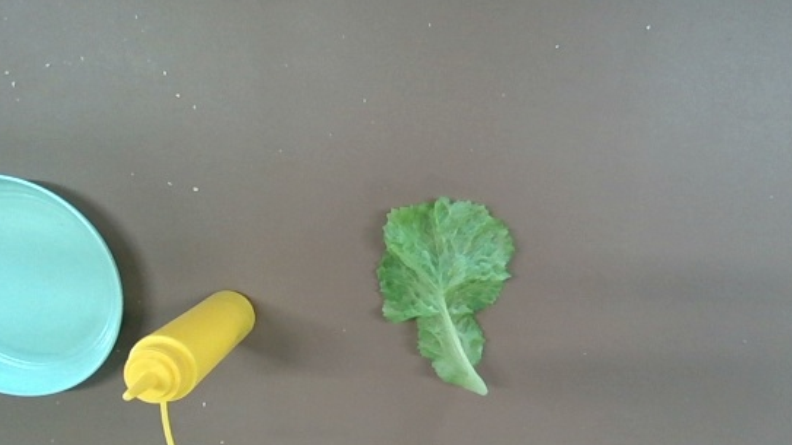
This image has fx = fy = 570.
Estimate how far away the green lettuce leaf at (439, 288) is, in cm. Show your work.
Physical size ≈ 13.9 cm
Endpoints: (425, 358), (457, 201)
Size in the image = sqrt((457 - 425)^2 + (358 - 201)^2) = 160 px
Depth = focal length * physical size / size in the image = 570 * 13.9 / 160 = 49.5 cm
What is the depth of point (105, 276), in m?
0.50
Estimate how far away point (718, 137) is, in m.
0.47
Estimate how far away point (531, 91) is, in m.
0.46
